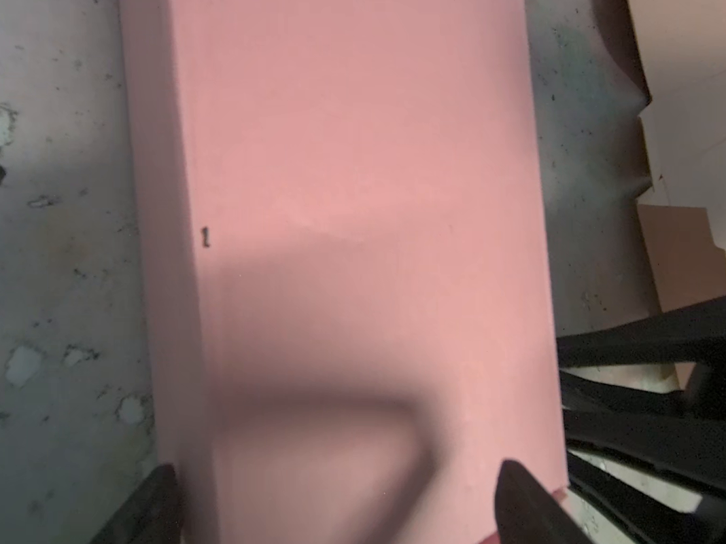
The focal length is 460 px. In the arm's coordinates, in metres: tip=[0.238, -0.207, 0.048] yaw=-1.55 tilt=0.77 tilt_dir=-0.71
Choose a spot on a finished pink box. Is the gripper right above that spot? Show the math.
Finished pink box: at (336, 149)
Spot straight below the gripper: (331, 485)
Offset right in the picture ≈ 0.000 m
Offset up in the picture ≈ 0.065 m
Picture right, in the arm's axes = (cos(yaw), sin(yaw)) = (cos(-1.55), sin(-1.55)) = (0.021, -1.000)
Picture up, in the arm's axes = (-sin(yaw), cos(yaw)) = (1.000, 0.021)
Move = offset right × picture right + offset up × picture up = 0.000 × (0.021, -1.000) + 0.065 × (1.000, 0.021) = (0.065, 0.001) m
New position = tip + move = (0.238, -0.207) + (0.065, 0.001) = (0.303, -0.206) m
Length of the move = √(0.065² + 0.001²) = 0.065 m
Lined up (within 0.02 m)? 0.065 ≥ 0.02, so no
